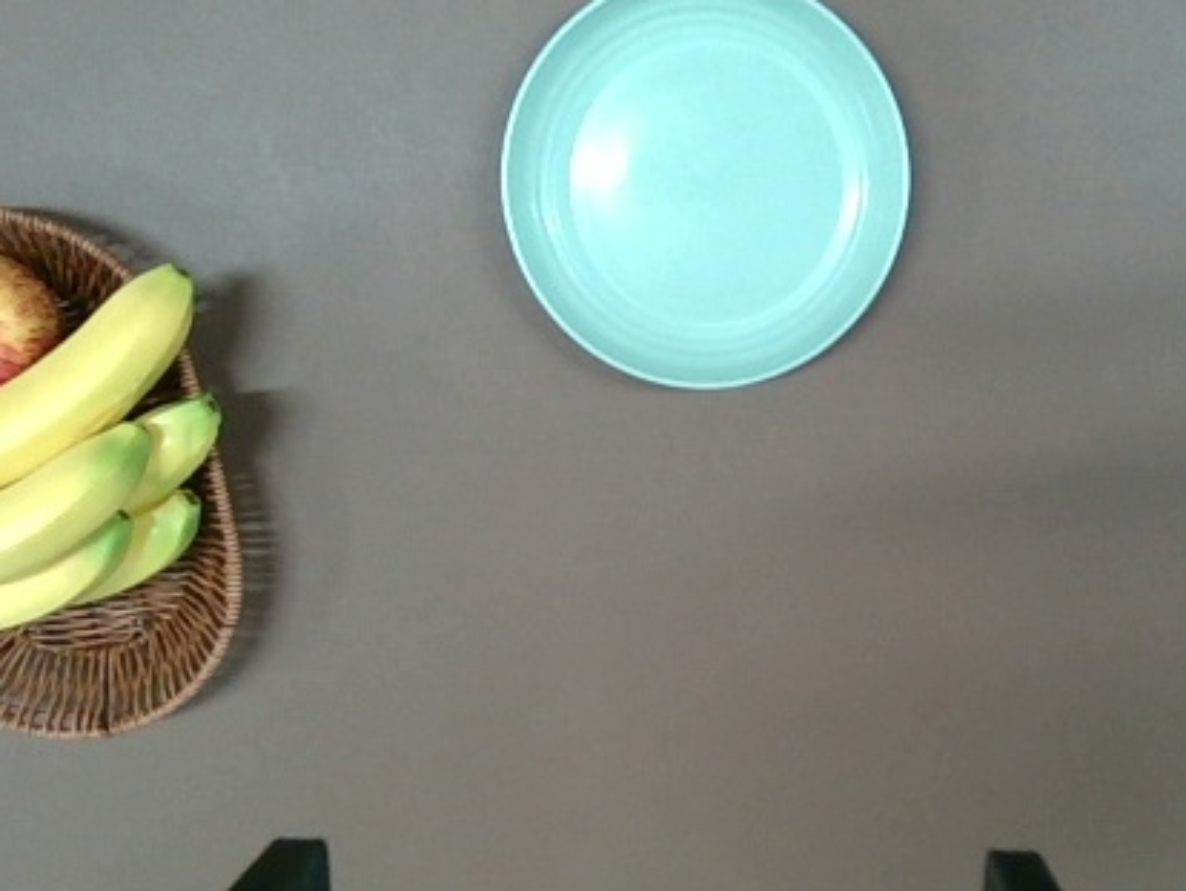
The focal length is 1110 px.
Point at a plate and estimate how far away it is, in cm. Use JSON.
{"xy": [703, 144], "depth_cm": 55.6}
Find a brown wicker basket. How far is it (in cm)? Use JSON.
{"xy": [98, 668], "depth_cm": 59.9}
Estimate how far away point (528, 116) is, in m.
0.539
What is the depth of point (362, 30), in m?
0.542
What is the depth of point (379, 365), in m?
0.581
